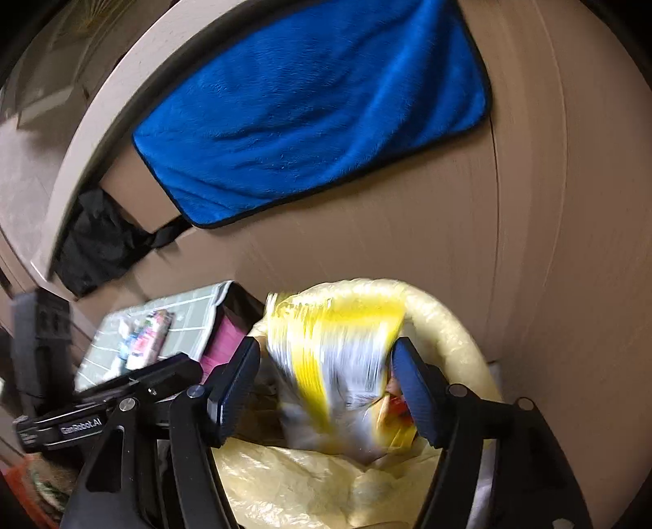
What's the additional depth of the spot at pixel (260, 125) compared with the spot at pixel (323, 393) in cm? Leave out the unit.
6.5
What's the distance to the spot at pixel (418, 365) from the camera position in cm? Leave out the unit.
9.1
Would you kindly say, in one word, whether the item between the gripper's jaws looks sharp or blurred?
Blurred
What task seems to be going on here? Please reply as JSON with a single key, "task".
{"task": "putting a wrapper into a lined bin"}
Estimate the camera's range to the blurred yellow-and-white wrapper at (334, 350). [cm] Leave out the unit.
12.2
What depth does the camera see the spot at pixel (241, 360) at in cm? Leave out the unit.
9.6
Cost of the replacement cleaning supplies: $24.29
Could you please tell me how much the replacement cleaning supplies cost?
The replacement cleaning supplies cost $24.29.
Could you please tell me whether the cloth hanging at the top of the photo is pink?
No, it isn't.
